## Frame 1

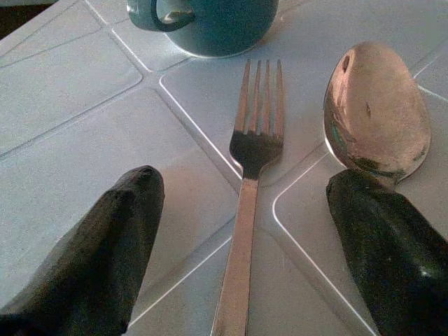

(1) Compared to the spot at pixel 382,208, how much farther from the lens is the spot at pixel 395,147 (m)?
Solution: 0.039 m
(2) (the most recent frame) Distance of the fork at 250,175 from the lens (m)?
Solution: 0.114 m
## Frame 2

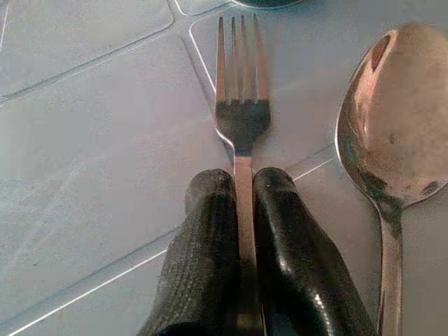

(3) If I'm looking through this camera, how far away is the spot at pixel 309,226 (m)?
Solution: 0.066 m
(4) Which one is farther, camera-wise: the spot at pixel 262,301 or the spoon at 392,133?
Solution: the spoon at 392,133
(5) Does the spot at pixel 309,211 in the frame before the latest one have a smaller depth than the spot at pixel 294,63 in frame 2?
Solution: yes
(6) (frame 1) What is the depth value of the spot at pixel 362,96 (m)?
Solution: 0.113 m
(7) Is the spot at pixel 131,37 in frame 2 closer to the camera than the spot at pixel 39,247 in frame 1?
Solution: no
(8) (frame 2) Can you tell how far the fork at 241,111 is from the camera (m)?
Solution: 0.119 m
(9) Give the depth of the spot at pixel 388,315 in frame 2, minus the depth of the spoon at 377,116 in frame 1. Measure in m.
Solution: -0.026 m
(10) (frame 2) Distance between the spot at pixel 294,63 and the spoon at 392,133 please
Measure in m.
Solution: 0.052 m
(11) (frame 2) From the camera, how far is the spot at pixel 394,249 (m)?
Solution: 0.094 m
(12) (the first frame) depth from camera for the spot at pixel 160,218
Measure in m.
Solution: 0.103 m
